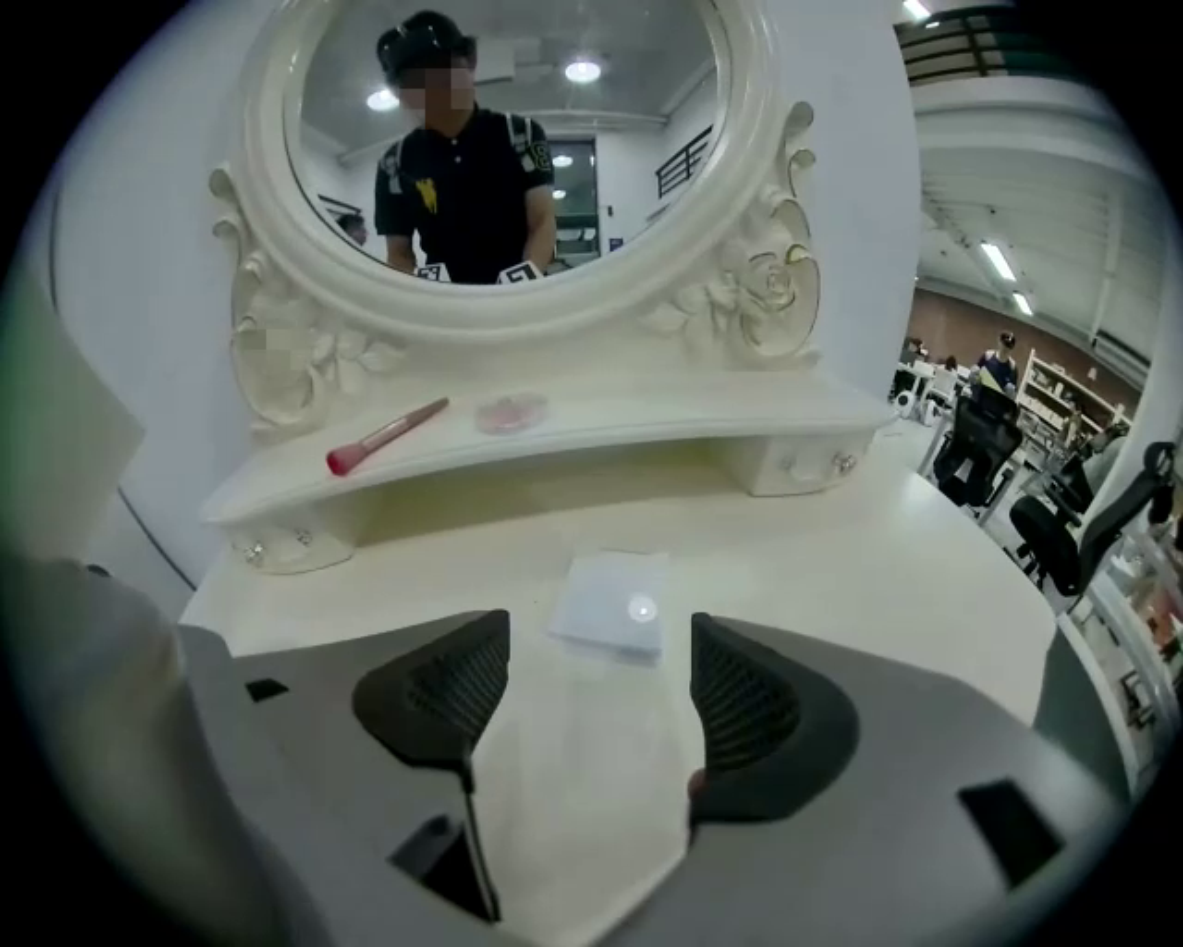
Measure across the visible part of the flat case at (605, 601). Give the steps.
Actual size ≈ 6.7 cm
Edge pixels: (558, 599), (658, 605)
Size in the image = √((658 − 558)² + (605 − 599)²) = 100 px
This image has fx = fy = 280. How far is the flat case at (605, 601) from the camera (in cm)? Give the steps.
Depth = focal length × actual size / size in the image = 280 × 6.7 / 100 = 18.8 cm
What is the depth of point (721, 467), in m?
0.29
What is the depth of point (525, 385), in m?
0.26
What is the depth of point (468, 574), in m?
0.20
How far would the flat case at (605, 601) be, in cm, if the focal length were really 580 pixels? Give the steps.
Depth = focal length × actual size / size in the image = 580 × 6.7 / 100 = 38.9 cm
